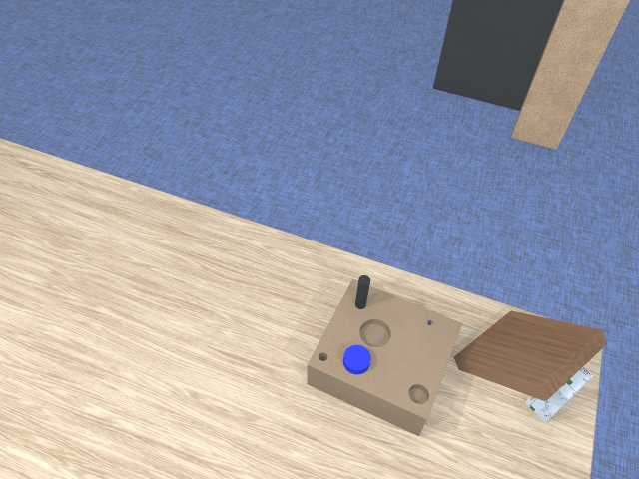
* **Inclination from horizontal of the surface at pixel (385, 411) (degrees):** 90 deg
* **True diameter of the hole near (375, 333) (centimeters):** 5 centimeters
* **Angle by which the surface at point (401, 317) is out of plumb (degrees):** 90 deg
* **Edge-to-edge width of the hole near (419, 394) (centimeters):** 3 centimeters
